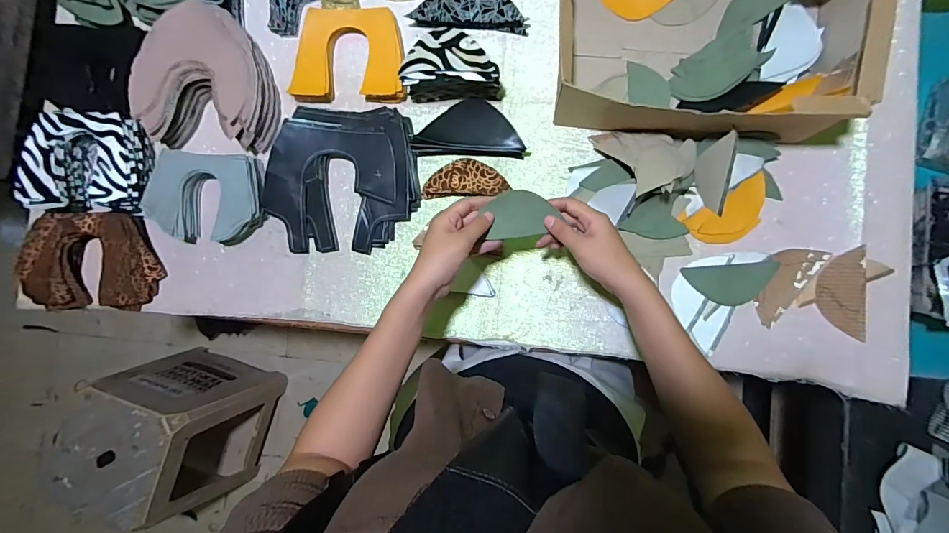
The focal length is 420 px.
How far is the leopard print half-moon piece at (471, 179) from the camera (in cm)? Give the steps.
Opposite edges: (421, 188), (508, 184)
Physical size ~ 11.7 cm
Size in pixels = sqrt((508 - 421)**2 + (188 - 184)**2) = 87 px
Distance = focal length * physical size / size in pixels = 420 * 11.7 / 87 = 56.5 cm
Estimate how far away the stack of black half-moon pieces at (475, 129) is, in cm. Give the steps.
Opposite edges: (410, 141), (525, 145)
Physical size ~ 15.5 cm
Size in pixels = sqrt((525 - 410)**2 + (145 - 141)**2) = 115 px
Distance = focal length * physical size / size in pixels = 420 * 15.5 / 115 = 56.6 cm
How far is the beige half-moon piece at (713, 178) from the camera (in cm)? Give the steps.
Opposite edges: (731, 130), (714, 213)
Physical size ~ 10.5 cm
Size in pixels = sqrt((731 - 714)**2 + (213 - 130)**2) = 85 px
Distance = focal length * physical size / size in pixels = 420 * 10.5 / 85 = 51.9 cm
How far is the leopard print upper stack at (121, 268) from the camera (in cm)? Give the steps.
Opposite edges: (15, 265), (165, 267)
Physical size ~ 21.5 cm
Size in pixels = sqrt((165 - 15)**2 + (267 - 265)**2) = 150 px
Distance = focal length * physical size / size in pixels = 420 * 21.5 / 150 = 60.2 cm
